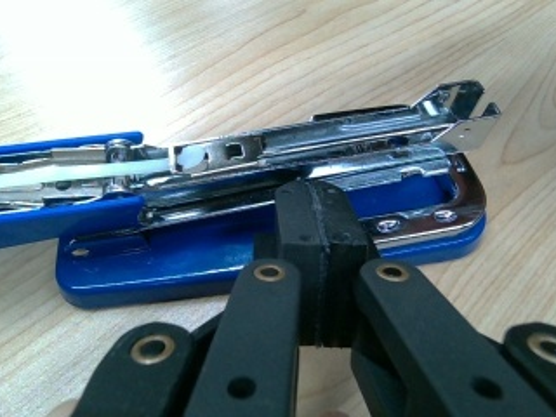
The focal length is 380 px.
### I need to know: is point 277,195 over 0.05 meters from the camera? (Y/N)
Y

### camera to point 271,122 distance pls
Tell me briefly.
Its depth is about 0.152 meters.

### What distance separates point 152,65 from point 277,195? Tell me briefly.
Roughly 0.116 meters.

